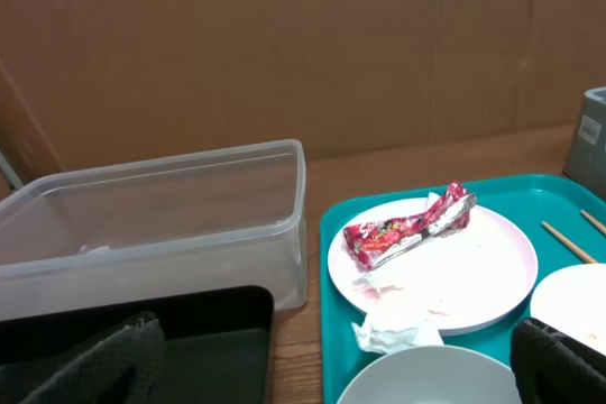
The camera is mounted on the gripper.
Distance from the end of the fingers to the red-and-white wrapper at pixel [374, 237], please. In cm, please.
26
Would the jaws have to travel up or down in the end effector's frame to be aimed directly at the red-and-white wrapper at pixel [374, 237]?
down
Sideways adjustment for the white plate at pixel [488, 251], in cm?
right: 14
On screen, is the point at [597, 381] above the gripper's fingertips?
no
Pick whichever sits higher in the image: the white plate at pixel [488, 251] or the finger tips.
the white plate at pixel [488, 251]
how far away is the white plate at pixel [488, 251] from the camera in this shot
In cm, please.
35
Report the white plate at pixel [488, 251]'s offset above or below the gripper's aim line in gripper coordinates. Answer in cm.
down: 12
